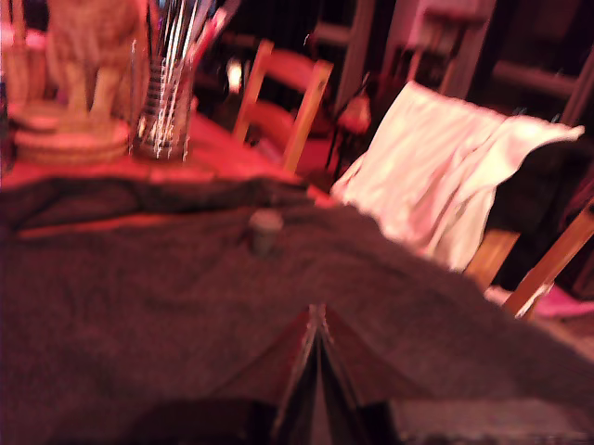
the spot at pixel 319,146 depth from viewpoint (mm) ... 3167
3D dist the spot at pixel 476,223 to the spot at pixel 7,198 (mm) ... 580
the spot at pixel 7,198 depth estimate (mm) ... 419
